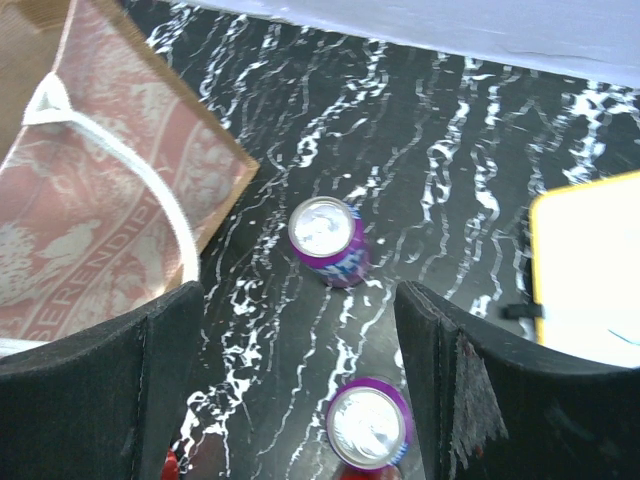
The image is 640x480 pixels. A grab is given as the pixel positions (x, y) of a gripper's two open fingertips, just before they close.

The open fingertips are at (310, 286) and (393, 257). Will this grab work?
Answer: No

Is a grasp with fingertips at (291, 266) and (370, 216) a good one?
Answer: Yes

